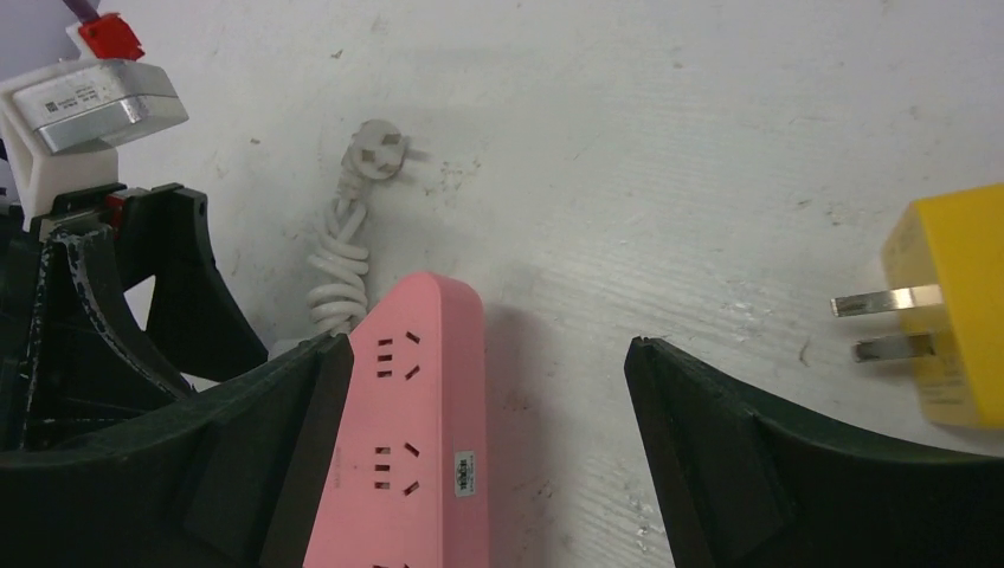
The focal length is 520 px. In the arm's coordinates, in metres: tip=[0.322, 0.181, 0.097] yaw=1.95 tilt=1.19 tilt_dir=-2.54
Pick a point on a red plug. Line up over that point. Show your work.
Red plug: at (109, 33)
Going straight down, the gripper lands at: (590, 370)
Offset right in the picture ≈ -0.136 m
Offset up in the picture ≈ 0.123 m
Picture right, in the arm's axes = (cos(yaw), sin(yaw)) = (cos(1.95), sin(1.95)) = (-0.370, 0.929)
Picture up, in the arm's axes = (-sin(yaw), cos(yaw)) = (-0.929, -0.370)
Move = offset right × picture right + offset up × picture up = -0.136 × (-0.370, 0.929) + 0.123 × (-0.929, -0.370) = (-0.064, -0.172) m
New position = tip + move = (0.322, 0.181) + (-0.064, -0.172) = (0.258, 0.009) m
Distance to move = √((-0.064)² + (-0.172)²) = 0.184 m
Lined up before moving (within 0.02 m)? 0.184 ≥ 0.02, so no
